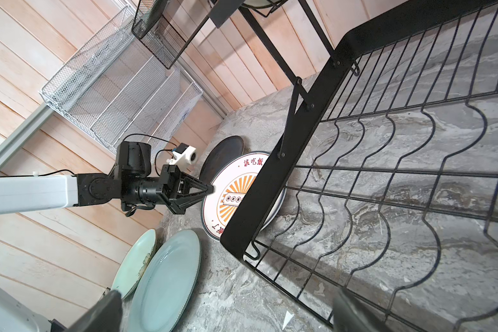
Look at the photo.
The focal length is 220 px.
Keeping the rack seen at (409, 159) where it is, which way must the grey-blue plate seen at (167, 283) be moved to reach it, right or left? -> Right
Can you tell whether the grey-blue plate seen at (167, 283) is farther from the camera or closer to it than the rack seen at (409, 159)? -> Farther
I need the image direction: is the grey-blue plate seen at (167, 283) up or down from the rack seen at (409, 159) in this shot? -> Down
